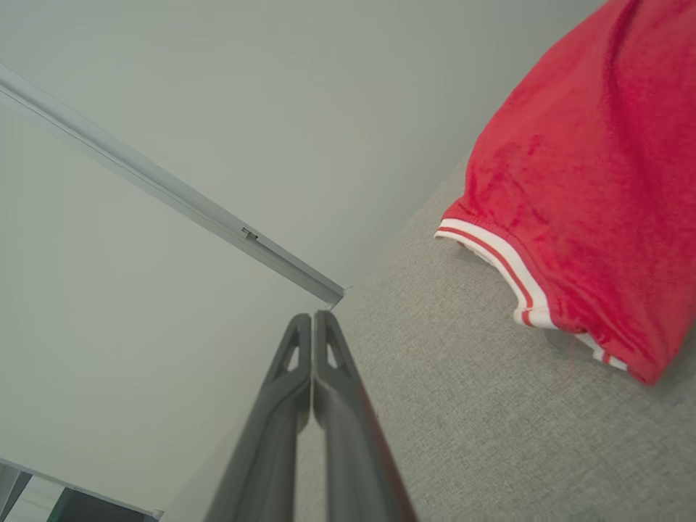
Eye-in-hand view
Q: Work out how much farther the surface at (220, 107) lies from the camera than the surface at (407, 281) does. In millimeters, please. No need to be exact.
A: It's 274 mm farther away.
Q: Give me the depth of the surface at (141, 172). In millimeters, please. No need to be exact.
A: Maybe 662 mm.
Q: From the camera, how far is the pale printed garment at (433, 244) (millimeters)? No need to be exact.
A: I'd need a view that shows the pale printed garment, and this one doesn't.
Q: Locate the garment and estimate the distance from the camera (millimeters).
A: (626, 181), 178 mm
